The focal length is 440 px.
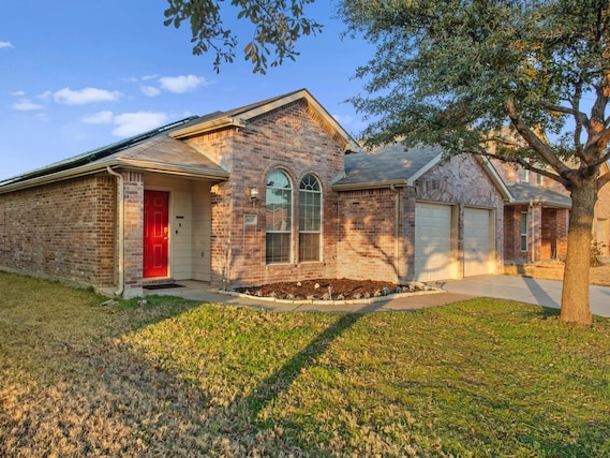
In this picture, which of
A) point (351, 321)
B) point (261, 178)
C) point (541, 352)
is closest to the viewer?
point (541, 352)

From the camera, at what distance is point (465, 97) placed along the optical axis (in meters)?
7.39

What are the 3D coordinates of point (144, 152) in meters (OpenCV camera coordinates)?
(-3.67, -1.74, 9.97)

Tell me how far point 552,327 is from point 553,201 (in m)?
14.7

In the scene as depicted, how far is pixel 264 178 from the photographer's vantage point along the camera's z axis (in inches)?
445

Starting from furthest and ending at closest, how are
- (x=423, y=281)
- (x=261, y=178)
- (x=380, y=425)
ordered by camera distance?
1. (x=423, y=281)
2. (x=261, y=178)
3. (x=380, y=425)

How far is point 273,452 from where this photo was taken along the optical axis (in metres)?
3.19

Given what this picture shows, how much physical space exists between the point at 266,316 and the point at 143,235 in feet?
14.3

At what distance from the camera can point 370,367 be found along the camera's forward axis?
517 cm

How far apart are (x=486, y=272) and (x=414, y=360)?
38.8 feet

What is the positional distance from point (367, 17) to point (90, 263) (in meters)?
7.78

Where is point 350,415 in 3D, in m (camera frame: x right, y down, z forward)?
(0.39, 1.61, 3.82)

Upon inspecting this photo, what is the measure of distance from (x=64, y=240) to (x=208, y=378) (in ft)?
26.4

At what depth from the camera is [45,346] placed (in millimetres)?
5511

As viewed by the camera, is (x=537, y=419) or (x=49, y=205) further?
(x=49, y=205)

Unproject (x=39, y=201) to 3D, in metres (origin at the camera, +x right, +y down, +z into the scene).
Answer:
(-7.41, -0.78, 12.11)

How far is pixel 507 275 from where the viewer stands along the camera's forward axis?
15.9m

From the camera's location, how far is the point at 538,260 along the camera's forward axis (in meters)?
20.2

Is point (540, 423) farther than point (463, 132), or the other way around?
point (463, 132)

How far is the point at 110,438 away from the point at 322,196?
33.3 feet

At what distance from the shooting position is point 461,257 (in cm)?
1455

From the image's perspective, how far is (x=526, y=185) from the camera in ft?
72.6

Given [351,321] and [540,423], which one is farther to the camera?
[351,321]
